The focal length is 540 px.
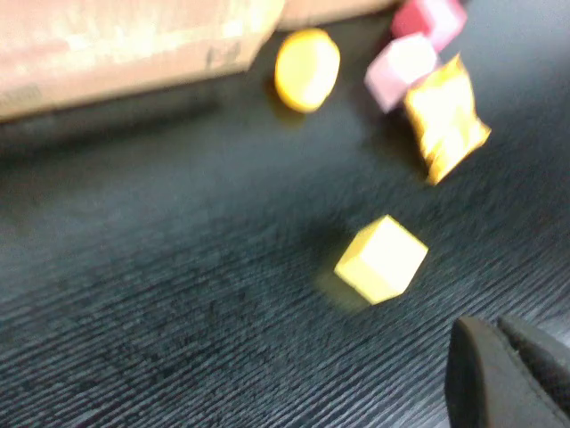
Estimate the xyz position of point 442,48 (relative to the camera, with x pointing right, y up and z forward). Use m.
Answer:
(0.142, 0.152, 0.478)

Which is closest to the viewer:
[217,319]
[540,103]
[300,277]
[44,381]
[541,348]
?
[541,348]

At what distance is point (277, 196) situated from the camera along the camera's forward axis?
35.5cm

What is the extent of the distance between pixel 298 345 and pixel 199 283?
0.228 ft

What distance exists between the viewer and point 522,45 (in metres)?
0.526

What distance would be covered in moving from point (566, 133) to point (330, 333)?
320 mm

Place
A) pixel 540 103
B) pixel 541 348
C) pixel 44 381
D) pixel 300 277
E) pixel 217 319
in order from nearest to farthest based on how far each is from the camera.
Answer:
pixel 541 348 < pixel 44 381 < pixel 217 319 < pixel 300 277 < pixel 540 103

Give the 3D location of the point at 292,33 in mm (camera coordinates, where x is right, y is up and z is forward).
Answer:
(9, 146, 420)

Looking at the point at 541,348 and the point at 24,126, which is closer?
the point at 541,348

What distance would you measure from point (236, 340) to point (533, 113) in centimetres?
35.2

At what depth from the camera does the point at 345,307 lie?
0.340 m

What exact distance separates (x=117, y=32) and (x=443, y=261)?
10.18 inches

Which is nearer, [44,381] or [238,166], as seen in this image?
[44,381]

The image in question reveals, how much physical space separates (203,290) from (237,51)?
16.3cm

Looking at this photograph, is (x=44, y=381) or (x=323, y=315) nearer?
(x=44, y=381)

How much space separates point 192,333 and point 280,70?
19.6 cm

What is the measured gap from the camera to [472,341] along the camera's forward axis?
0.099m

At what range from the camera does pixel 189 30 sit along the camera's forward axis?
1.007 ft

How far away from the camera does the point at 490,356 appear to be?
9.3 cm

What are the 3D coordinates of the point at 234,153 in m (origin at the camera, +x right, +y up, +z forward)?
(-0.031, 0.045, 0.356)

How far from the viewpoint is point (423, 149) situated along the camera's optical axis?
16.48 inches

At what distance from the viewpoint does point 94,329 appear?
0.282 m

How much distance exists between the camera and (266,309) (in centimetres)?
32.0
